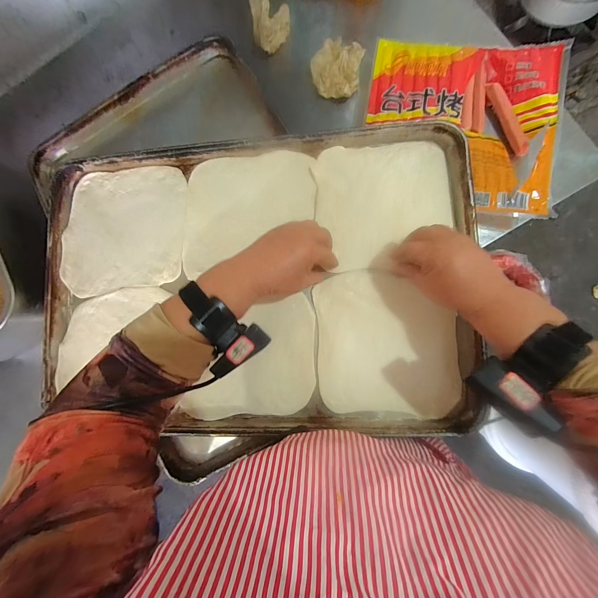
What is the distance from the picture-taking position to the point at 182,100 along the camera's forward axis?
1.569 ft

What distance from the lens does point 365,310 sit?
1.229 ft

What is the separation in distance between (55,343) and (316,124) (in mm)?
557

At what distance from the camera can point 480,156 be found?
1.410 feet

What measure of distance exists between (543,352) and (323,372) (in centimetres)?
23.1

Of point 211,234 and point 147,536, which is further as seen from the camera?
point 211,234

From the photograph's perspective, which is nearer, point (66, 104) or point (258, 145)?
point (258, 145)

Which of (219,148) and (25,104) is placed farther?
(25,104)

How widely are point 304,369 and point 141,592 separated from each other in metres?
0.254

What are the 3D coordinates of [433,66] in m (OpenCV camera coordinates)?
(0.216, -0.373, 0.441)

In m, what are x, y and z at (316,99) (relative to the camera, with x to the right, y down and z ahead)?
(0.031, -0.364, 0.500)

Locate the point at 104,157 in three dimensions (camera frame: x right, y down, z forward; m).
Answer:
(-0.296, -0.215, 0.418)

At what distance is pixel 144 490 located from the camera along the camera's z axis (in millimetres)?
205

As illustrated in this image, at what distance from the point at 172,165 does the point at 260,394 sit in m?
0.369

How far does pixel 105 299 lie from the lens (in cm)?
41.6

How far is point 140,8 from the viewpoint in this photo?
1.951 ft

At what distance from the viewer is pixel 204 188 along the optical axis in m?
0.414

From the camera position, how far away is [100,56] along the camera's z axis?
0.575 metres

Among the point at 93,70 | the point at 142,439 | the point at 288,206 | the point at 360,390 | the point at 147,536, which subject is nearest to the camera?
the point at 147,536

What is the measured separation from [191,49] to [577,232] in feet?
5.049

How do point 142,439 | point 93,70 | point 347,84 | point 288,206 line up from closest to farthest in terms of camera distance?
1. point 142,439
2. point 288,206
3. point 347,84
4. point 93,70

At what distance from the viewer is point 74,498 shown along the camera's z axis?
6.97 inches

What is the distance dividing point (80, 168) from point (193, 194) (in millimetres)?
196
